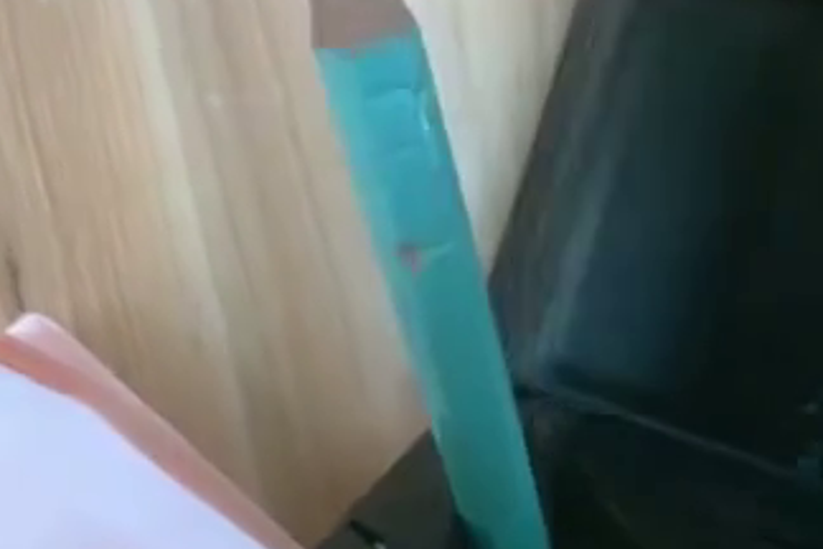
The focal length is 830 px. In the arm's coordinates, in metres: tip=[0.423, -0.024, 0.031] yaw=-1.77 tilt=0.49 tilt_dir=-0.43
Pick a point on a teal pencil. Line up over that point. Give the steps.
Teal pencil: pixel (433, 280)
Going straight down, the gripper lands at: (468, 437)
Error right in the picture ≈ -0.017 m
Error up in the picture ≈ 0.016 m
Picture right, in the arm's axes = (cos(yaw), sin(yaw)) = (cos(-1.77), sin(-1.77)) = (-0.198, -0.980)
Picture up, in the arm's axes = (-sin(yaw), cos(yaw)) = (0.980, -0.198)
Move = error right × picture right + error up × picture up = -0.017 × (-0.198, -0.980) + 0.016 × (0.980, -0.198) = (0.019, 0.013) m
New position = tip + move = (0.423, -0.024) + (0.019, 0.013) = (0.442, -0.011) m
Length of the move = √(0.019² + 0.013²) = 0.023 m
Already lined up (within 0.02 m)? 0.023 ≥ 0.02, so no
